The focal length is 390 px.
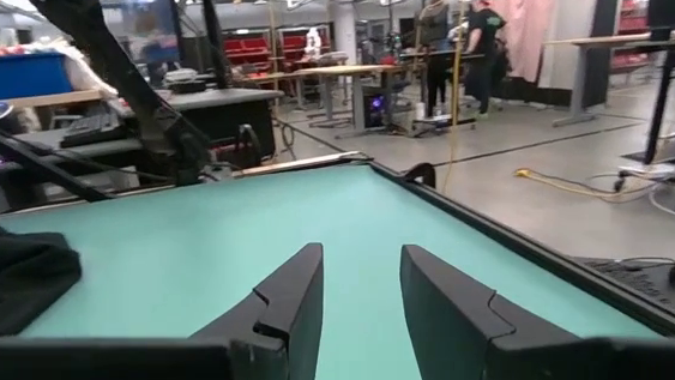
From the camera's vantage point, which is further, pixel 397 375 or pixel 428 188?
pixel 428 188

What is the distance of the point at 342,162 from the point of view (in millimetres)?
952

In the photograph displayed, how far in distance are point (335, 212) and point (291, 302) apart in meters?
0.570

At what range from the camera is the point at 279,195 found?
740 mm

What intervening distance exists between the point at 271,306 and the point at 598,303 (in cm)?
40.4

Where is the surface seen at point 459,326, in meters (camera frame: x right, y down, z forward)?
(0.021, 0.024, 0.068)

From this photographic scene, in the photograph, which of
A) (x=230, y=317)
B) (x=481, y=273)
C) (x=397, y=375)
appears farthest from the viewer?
(x=481, y=273)

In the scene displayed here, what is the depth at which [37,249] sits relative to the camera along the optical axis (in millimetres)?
449

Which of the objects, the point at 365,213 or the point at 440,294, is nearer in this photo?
the point at 440,294

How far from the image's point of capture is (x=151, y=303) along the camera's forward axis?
15.70 inches

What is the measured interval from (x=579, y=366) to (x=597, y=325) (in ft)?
1.216

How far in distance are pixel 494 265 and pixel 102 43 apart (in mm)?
607

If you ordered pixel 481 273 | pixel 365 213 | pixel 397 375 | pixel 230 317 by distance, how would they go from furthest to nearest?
pixel 365 213 > pixel 481 273 > pixel 397 375 > pixel 230 317

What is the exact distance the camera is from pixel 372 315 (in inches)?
14.45

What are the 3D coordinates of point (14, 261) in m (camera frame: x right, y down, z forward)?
(-0.380, 0.085, 0.438)

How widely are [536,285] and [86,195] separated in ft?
2.518

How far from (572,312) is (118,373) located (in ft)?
1.350

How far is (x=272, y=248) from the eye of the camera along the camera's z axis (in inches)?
20.38

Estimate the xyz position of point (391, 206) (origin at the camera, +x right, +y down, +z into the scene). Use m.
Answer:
(0.089, 0.028, 0.651)

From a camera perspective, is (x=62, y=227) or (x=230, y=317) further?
(x=62, y=227)

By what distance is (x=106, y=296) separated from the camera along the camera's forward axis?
1.370 feet

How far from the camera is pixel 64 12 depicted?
0.501 metres

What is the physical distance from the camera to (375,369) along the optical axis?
0.987ft
